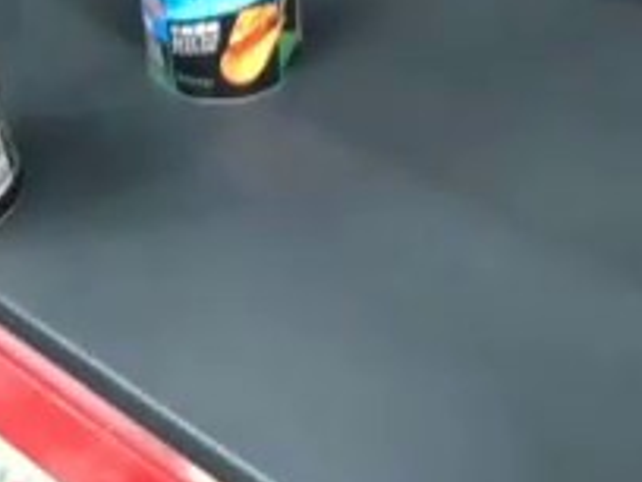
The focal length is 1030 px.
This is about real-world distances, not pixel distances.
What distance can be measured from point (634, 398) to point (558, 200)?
83 mm

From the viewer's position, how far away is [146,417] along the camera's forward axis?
0.312 m

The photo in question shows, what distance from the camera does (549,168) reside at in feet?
1.254

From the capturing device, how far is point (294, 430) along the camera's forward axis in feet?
1.006

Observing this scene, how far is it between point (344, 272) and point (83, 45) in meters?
0.170

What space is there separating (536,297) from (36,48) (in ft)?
0.779

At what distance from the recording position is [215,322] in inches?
13.09

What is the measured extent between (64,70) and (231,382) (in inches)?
6.91

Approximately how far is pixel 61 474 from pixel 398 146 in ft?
0.547

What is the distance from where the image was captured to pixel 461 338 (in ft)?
1.082

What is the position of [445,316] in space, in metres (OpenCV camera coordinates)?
(0.039, 0.024, 0.336)

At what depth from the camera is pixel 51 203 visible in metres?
0.369

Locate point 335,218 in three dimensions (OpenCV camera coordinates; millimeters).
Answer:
(4, -8, 364)

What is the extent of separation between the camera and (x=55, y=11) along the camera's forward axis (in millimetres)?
453

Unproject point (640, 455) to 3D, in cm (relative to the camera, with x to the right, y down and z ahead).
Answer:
(9.1, 6.1, 30.3)

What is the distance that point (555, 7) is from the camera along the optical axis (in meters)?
0.453

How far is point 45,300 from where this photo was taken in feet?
1.109
